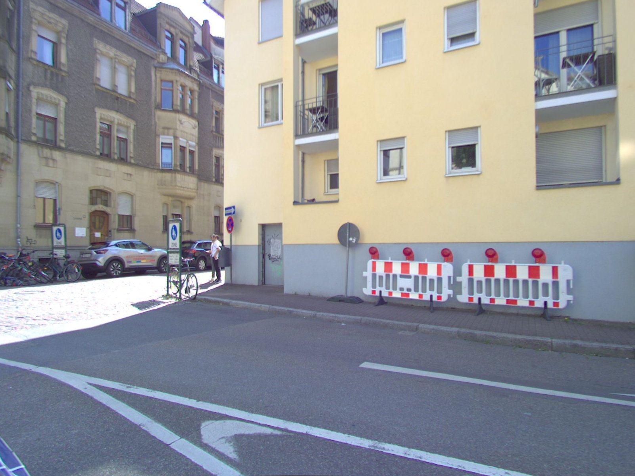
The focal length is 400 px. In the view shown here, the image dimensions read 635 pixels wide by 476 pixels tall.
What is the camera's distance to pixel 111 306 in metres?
9.05

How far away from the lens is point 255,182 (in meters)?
13.0

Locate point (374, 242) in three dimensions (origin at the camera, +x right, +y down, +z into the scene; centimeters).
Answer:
(138, 11, 978)

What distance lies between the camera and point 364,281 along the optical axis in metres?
9.91

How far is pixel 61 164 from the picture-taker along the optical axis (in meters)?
17.2

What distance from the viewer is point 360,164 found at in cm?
996

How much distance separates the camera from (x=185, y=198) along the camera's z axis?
23.7 meters

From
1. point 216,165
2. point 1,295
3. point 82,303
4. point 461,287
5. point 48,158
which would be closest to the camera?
point 461,287

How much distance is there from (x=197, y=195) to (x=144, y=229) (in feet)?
16.0

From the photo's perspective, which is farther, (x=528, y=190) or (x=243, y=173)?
(x=243, y=173)

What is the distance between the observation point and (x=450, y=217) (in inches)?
354

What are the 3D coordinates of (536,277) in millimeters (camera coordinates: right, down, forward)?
(4287, 746, 7971)

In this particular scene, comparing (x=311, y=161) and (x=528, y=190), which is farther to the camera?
(x=311, y=161)

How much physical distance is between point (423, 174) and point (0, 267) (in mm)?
13615

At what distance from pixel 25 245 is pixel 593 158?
19435 mm

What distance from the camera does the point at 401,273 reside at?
9.14m

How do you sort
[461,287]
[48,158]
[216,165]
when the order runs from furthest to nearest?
1. [216,165]
2. [48,158]
3. [461,287]

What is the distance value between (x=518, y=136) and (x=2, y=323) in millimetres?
10602

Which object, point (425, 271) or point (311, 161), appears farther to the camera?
point (311, 161)

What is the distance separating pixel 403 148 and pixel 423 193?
117 cm

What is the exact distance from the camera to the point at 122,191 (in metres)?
20.0

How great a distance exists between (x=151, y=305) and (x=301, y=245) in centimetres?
407

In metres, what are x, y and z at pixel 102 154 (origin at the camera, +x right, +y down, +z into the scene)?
(-11.66, -4.38, 20.90)
